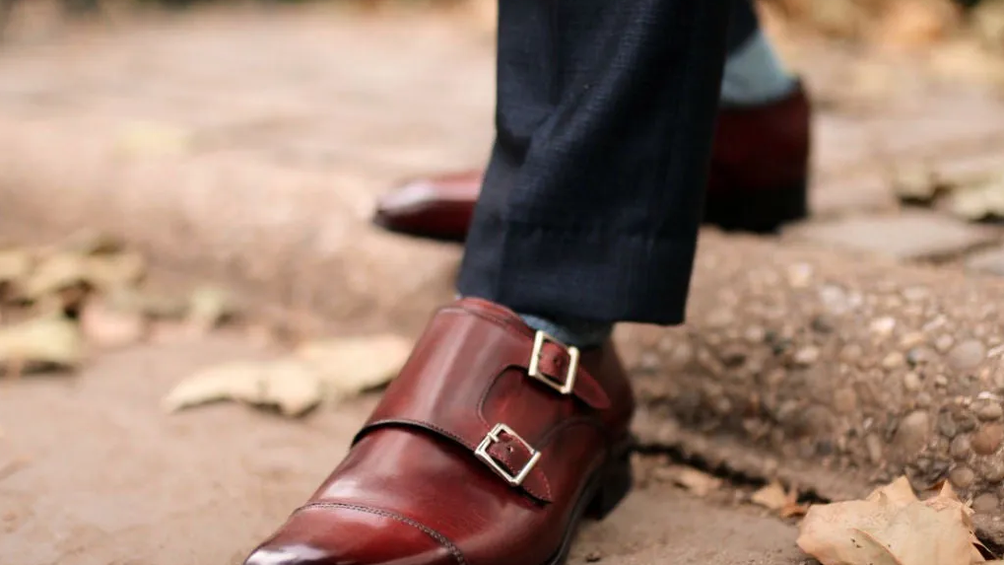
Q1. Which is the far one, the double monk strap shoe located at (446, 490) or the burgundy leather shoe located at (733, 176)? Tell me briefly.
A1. Looks like the burgundy leather shoe.

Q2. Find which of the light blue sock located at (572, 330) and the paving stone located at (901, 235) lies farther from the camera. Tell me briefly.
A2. The paving stone, it's more distant.

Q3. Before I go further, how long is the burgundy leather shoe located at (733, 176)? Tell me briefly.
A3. It's about 29.3 centimeters long.

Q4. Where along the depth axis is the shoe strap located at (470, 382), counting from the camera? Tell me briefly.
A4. Close to 88.6 centimeters.

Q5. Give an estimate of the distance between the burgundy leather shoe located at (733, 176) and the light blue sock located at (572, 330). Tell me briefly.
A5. Best guess: 25.4 centimeters.

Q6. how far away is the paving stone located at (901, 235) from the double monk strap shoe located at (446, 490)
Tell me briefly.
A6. approx 45.6 centimeters

